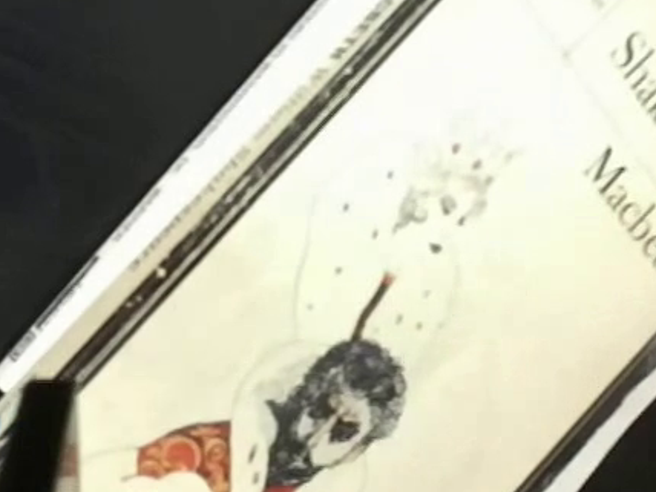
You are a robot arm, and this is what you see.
Question: So how far away from us is the cream Shakespeare Macbeth book located at column 497, row 256 in this picture (metres)?
Answer: roughly 0.261m

Question: Please report the distance between the lens and the spot at column 385, row 166. Give it in metres.
Answer: roughly 0.245m

Question: Depth to the spot at column 316, row 112, please. Give it in metres.
Answer: roughly 0.238m

